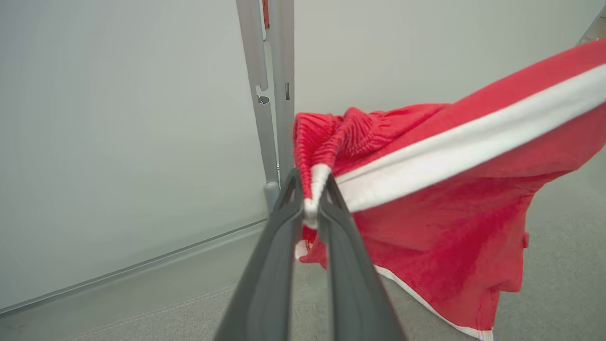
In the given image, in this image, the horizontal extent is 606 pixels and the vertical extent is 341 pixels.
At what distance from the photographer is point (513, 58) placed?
553 mm

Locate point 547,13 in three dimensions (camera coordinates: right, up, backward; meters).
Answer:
(0.554, 0.338, -0.485)

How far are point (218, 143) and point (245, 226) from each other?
31.1cm

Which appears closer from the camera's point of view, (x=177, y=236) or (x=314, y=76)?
(x=314, y=76)

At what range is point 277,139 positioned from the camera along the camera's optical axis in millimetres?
500

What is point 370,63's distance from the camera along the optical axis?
440mm

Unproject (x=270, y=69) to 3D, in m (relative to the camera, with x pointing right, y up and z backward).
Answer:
(-0.055, 0.158, -0.392)

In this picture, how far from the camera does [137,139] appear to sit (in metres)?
0.394

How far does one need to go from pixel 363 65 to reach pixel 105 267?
73.0 cm

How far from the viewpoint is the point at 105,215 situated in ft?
1.583

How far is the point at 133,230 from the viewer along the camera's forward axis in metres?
0.540

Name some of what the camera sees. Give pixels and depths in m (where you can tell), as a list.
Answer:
- metal post (279, 94): 0.429 m
- garment (426, 189)

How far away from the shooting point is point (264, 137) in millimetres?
484

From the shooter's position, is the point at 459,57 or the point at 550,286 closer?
the point at 550,286

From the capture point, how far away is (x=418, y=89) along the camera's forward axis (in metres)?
0.525

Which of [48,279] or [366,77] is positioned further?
[48,279]

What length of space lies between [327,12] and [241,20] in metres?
0.133

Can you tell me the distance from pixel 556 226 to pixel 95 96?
80.3 centimetres
